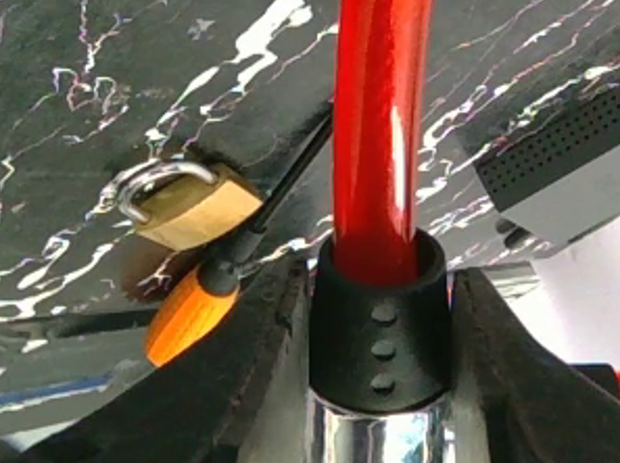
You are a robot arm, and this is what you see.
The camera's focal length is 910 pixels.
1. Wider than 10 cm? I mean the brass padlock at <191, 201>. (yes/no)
no
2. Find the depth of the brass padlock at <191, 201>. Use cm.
Looking through the camera, the brass padlock at <191, 201> is about 30 cm away.
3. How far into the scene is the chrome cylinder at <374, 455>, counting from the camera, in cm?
The chrome cylinder at <374, 455> appears at a camera distance of 14 cm.
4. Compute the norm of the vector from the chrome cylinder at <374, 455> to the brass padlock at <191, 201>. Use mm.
Measured point to point, the chrome cylinder at <374, 455> and the brass padlock at <191, 201> are 175 mm apart.
